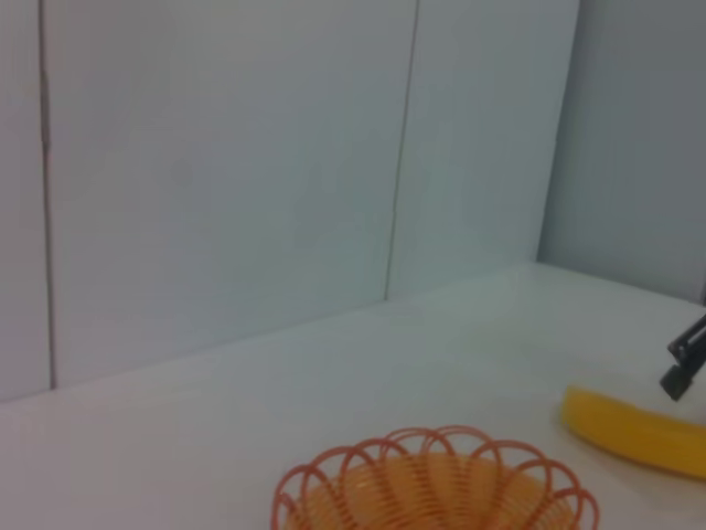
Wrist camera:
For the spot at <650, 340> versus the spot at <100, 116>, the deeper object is the spot at <650, 340>.
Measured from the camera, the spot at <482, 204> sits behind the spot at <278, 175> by 27.1 cm.
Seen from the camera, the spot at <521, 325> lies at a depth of 74.5 cm.
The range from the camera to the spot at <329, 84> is 61.7 cm.
